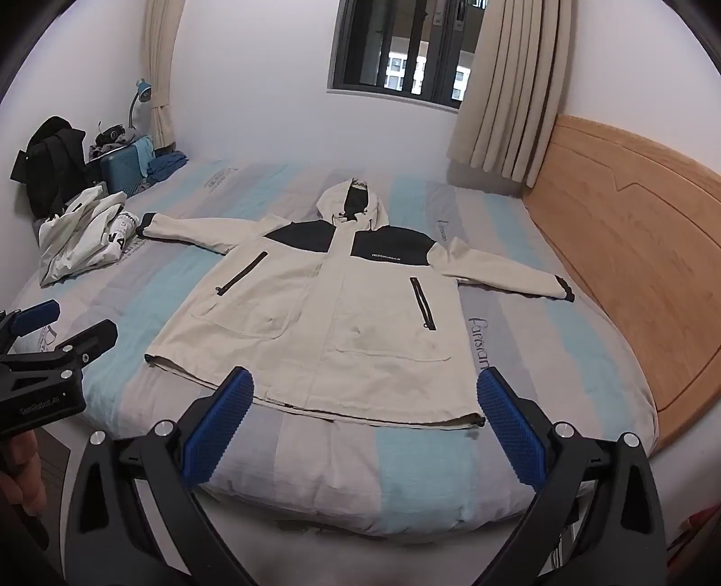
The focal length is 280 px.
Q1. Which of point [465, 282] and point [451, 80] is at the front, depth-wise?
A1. point [465, 282]

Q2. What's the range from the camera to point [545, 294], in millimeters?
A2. 639

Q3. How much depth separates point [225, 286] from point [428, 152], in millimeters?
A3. 646

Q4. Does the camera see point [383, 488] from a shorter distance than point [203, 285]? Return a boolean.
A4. True

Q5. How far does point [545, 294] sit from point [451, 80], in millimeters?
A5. 1071

